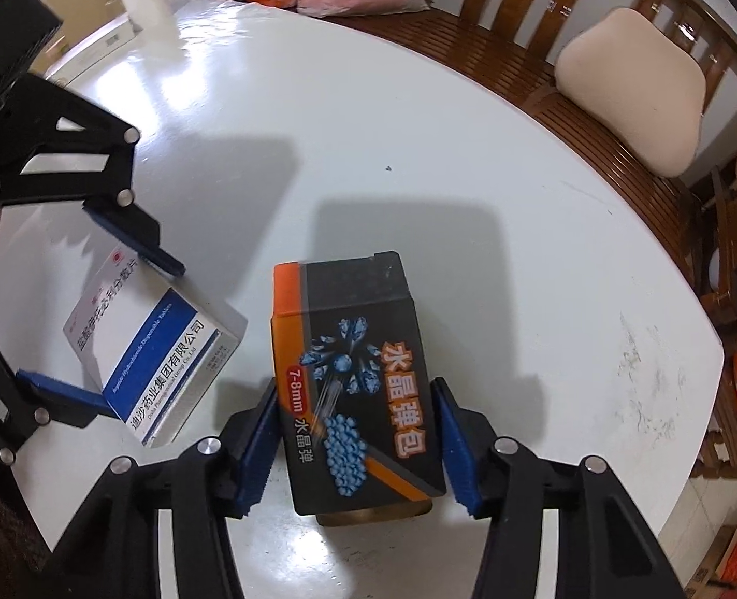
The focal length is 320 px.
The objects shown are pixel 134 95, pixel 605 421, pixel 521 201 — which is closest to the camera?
pixel 605 421

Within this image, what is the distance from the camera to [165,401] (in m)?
0.106

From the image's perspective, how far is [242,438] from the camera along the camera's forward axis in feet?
0.269

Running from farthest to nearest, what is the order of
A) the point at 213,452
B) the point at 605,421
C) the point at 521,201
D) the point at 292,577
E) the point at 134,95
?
the point at 134,95, the point at 521,201, the point at 605,421, the point at 292,577, the point at 213,452

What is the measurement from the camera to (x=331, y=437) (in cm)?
9.7

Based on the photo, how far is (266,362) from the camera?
132 mm

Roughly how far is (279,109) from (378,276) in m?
0.154

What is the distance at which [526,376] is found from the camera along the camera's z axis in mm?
133

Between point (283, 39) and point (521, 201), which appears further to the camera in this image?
point (283, 39)

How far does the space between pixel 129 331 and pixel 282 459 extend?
0.089 meters

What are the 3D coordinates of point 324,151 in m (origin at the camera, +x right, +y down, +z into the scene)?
(-0.025, -0.088, 0.172)

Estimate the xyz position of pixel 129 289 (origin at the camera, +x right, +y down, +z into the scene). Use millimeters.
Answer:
(-112, -5, 118)

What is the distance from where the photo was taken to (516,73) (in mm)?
600

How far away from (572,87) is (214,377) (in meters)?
0.888

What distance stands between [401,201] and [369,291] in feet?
0.224

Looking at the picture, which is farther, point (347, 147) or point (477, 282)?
point (347, 147)

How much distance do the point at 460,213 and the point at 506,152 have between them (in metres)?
0.069

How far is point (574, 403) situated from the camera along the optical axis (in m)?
0.129

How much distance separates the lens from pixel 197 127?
181mm

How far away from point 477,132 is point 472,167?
0.121ft

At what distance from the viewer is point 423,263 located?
150mm

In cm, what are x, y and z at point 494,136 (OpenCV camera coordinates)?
(8.6, -11.1, 18.4)

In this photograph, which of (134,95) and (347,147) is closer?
(347,147)
